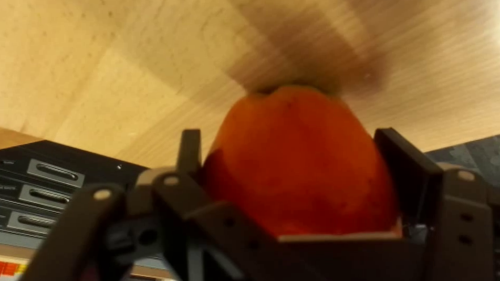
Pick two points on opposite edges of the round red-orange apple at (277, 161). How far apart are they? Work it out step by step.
Actual size ≈ 6.0 cm
Opposite edges: (205, 164), (382, 157)
Size in the image = √((382 − 205)² + (164 − 157)²) = 177 px
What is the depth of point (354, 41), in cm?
12.5
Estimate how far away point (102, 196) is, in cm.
10.7
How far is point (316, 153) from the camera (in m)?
0.120
